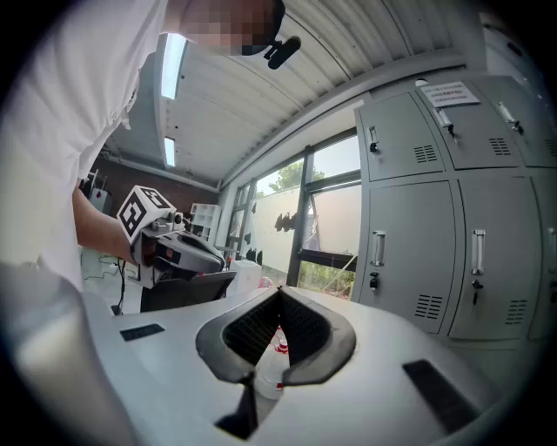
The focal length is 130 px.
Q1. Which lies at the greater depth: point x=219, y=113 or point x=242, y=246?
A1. Point x=242, y=246.

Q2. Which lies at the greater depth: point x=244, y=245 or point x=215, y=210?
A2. Point x=215, y=210.

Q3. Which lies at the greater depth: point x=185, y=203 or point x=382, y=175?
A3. Point x=185, y=203.

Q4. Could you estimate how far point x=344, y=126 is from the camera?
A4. 4.2 ft.

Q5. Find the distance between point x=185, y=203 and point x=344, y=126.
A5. 13.4 ft.

